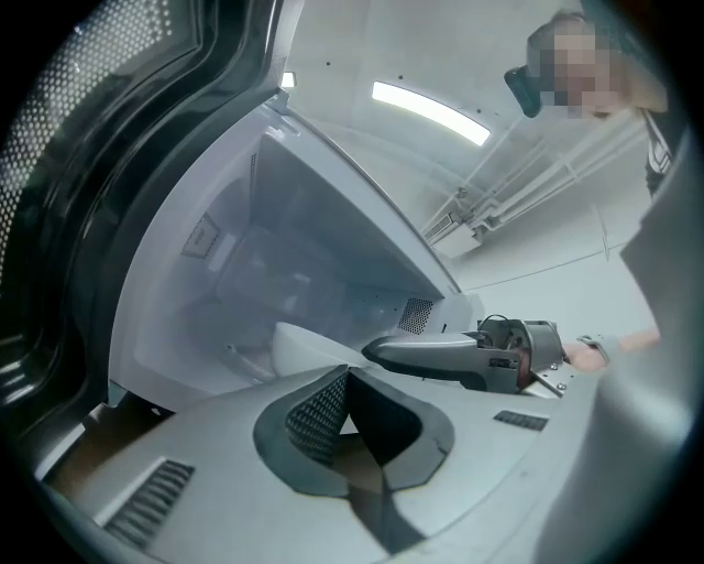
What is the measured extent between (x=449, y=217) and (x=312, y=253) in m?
2.84

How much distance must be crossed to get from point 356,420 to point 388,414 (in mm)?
36

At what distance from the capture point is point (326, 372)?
0.303ft

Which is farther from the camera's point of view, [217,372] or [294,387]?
[217,372]

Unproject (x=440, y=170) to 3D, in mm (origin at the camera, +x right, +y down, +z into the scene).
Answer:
(1385, -1751, 2113)

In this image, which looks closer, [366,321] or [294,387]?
[294,387]

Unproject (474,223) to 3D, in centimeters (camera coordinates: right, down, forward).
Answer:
(186.2, -90.1, 209.7)

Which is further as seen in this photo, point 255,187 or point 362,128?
point 362,128

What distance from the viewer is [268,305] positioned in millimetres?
344

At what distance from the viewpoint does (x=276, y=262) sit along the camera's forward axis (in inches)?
13.51

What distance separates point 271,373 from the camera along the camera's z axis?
145 mm

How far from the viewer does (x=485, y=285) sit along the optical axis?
213.2 cm

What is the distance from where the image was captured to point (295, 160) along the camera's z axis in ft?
0.34

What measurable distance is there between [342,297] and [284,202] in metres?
0.29

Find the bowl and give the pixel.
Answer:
(292, 348)

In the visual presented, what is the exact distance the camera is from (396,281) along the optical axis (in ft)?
0.83

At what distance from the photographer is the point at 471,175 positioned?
1921mm

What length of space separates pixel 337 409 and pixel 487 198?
118.89 inches
